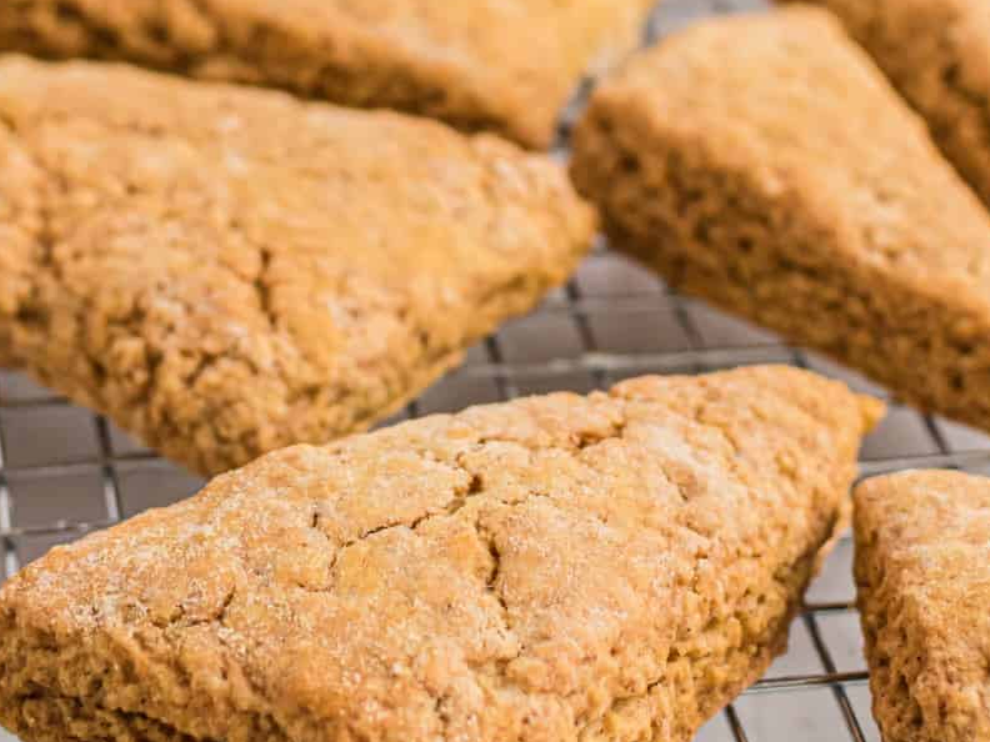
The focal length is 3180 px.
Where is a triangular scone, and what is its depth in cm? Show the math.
Position in the image: (434, 630)
Opposite edges: (23, 738), (839, 515)
Size in pixels = √((839 − 23)² + (738 − 515)²) = 846 px
True size ≈ 8.8 cm
Distance = focal length × true size ÷ size in pixels = 3180 × 8.8 ÷ 846 = 33.1 cm
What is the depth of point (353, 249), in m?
0.380
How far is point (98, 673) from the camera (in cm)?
32.8
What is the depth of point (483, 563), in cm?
33.5
